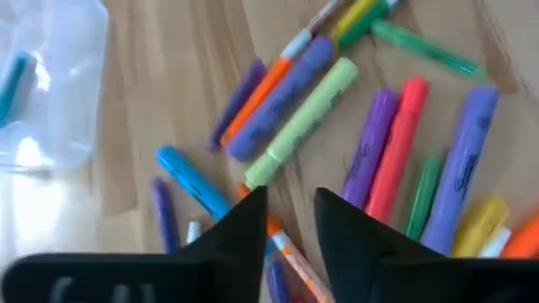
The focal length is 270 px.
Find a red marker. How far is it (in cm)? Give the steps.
Location: (416, 89)
Opposite edges: (386, 145), (409, 152)
Apparent span = sqrt((409 - 386)^2 + (152 - 145)^2) = 24 px
Real span ≈ 1.6 cm
Distance from the camera = focal length * real span / apparent span = 270 * 1.6 / 24 = 18.0 cm
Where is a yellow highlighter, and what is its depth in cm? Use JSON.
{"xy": [483, 220], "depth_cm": 17.6}
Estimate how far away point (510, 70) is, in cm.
19.7
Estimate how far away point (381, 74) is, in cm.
21.8
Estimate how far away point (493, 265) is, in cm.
3.5
